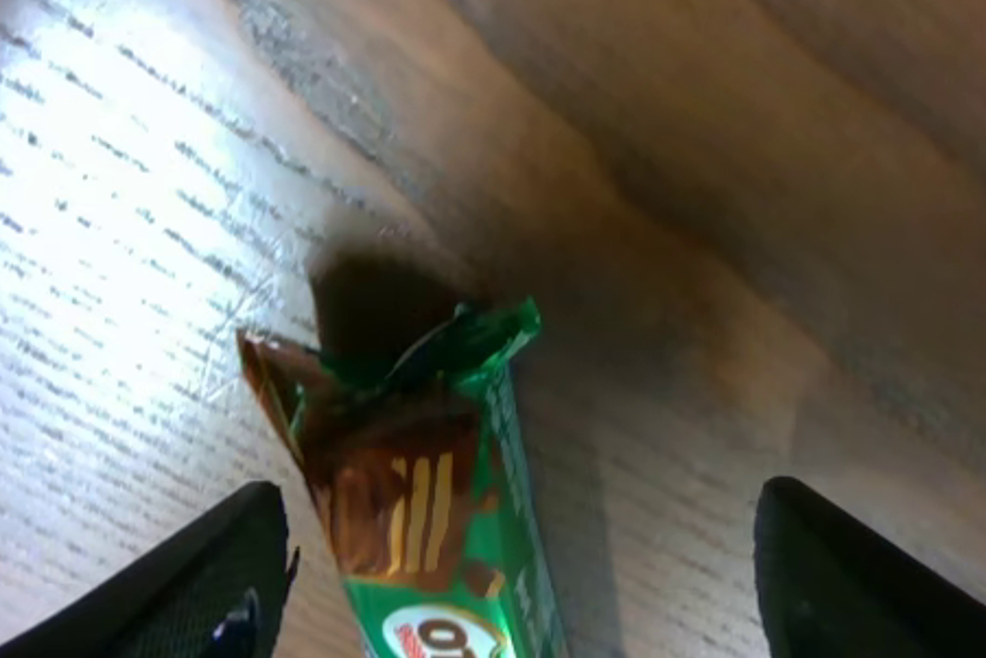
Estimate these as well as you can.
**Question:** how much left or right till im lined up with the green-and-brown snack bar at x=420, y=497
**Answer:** 0.4 inches to the left

